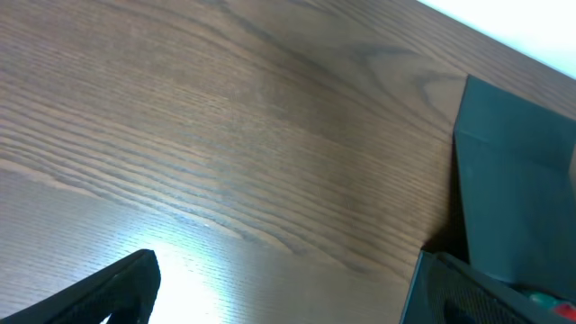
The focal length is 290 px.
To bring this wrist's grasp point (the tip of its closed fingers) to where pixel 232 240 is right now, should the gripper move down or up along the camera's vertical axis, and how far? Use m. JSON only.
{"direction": "down", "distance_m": 0.055}

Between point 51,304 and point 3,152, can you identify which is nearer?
point 51,304

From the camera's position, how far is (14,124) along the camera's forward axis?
0.947ft

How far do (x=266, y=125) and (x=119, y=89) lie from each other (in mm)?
161

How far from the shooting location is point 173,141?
318 mm

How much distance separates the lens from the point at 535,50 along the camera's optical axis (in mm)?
411

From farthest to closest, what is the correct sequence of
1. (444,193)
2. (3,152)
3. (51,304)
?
(444,193) > (3,152) > (51,304)

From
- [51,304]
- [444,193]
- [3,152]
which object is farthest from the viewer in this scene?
[444,193]

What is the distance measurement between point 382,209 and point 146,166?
282mm

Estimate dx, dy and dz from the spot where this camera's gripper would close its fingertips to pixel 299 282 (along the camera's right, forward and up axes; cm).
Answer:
(1.1, 25.1, -10.8)

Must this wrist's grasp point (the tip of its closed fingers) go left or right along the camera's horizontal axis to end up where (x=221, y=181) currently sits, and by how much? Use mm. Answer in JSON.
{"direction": "left", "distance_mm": 76}

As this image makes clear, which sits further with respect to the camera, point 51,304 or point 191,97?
point 191,97

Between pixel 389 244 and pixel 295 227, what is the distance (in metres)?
0.12

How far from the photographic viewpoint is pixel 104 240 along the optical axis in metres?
0.30

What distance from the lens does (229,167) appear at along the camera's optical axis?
1.082 feet

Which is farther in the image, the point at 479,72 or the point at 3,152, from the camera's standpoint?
the point at 479,72

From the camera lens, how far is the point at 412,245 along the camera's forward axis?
1.230 ft

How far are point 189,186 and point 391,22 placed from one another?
0.32 m

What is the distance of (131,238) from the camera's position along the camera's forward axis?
0.31 meters

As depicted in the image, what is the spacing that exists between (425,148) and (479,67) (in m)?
0.14

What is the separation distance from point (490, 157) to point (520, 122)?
0.262ft

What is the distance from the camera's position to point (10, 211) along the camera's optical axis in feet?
0.94

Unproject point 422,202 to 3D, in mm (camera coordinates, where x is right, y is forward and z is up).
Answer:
(171, 378, -52)

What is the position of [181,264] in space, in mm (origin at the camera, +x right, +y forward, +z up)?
(-120, 320, -111)

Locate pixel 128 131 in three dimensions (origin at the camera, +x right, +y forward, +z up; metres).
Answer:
(-0.172, 0.309, 0.033)

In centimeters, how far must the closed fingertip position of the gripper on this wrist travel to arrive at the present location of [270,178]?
24.5

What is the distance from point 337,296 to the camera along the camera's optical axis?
0.36 m
